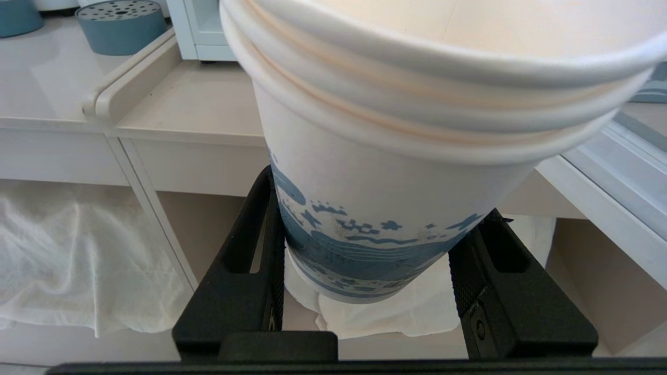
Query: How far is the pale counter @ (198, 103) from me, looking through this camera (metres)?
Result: 0.407 metres
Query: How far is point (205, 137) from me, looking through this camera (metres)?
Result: 0.370 metres
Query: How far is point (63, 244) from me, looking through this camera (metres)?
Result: 0.678 metres
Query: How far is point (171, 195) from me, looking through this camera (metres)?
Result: 0.497 metres
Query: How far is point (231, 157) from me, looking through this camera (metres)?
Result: 0.389 metres
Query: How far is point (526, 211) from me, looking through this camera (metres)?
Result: 0.419 metres
